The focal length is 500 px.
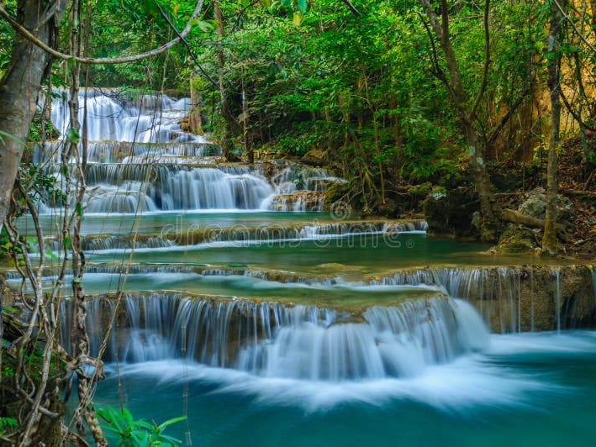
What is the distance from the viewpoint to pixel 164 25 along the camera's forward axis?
3461 mm

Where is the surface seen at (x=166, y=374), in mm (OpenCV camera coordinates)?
(-1400, 1600, 5264)

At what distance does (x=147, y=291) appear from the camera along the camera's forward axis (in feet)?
18.7

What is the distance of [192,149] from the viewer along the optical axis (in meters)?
19.9

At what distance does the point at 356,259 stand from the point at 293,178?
313 inches

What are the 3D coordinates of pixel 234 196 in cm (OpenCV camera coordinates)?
(-189, -82, 1494)

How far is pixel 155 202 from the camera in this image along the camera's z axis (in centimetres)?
1440

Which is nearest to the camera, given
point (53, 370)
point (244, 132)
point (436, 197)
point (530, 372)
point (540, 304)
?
point (53, 370)

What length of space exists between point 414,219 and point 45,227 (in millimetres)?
8188

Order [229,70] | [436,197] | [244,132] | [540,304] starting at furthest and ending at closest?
[244,132], [229,70], [436,197], [540,304]

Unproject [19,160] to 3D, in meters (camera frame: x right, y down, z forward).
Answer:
(-1.06, -0.24, 1.88)

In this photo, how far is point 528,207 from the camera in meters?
9.39

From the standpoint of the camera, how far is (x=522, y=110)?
1271 centimetres

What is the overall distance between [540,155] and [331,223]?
16.0 feet

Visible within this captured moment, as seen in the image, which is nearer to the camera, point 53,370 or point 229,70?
point 53,370

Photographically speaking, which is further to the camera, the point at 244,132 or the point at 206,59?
the point at 244,132

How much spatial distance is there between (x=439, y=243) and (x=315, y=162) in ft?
28.4

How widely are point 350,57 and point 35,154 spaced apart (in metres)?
10.6

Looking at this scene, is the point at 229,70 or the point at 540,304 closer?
the point at 540,304

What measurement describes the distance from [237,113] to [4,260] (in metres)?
16.5

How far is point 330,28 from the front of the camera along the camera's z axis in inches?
523

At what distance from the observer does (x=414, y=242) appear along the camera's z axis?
33.0 ft

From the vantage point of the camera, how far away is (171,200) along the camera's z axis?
47.5 ft
